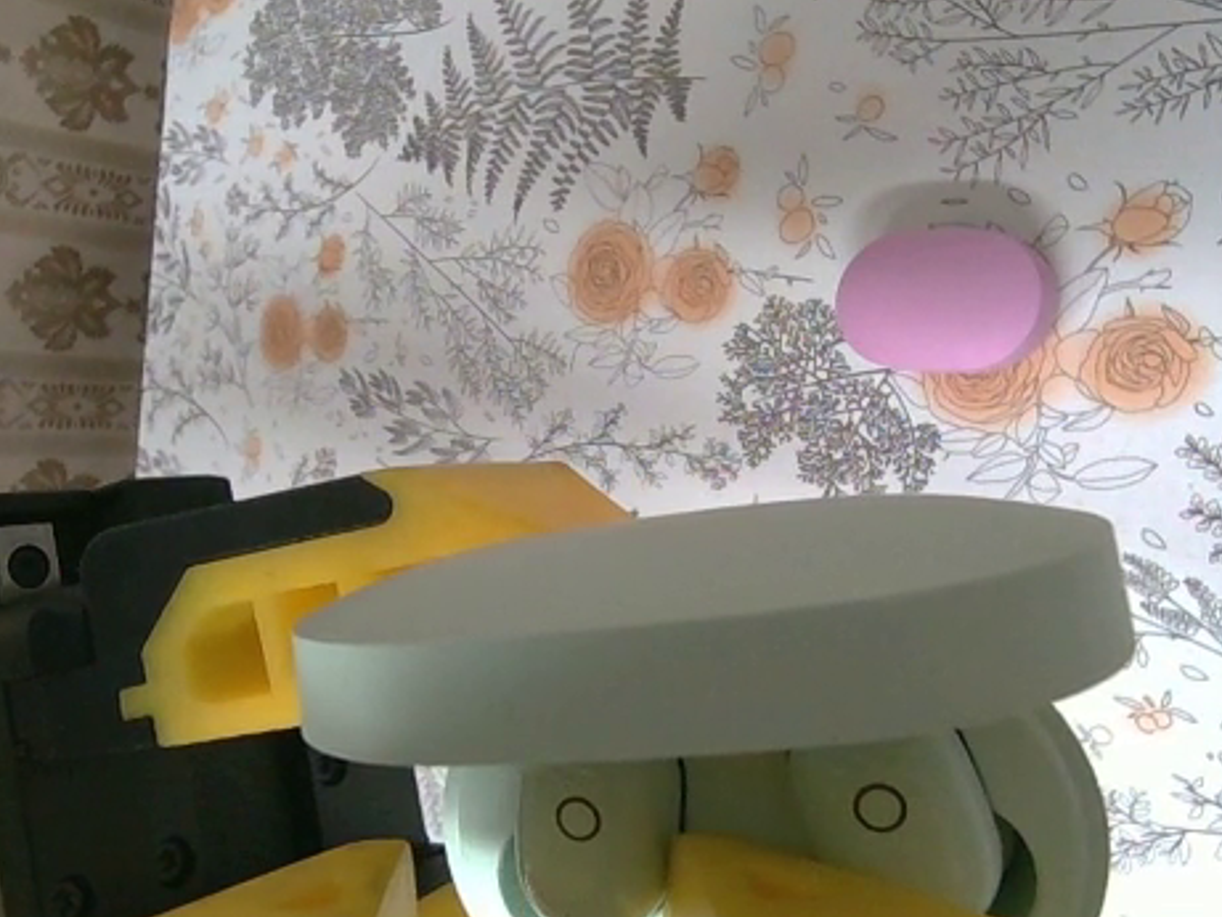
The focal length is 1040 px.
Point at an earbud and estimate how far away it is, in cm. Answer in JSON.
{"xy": [891, 809], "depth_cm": 8.2}
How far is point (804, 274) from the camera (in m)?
0.347
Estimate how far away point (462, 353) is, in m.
0.457
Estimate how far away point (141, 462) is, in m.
0.651
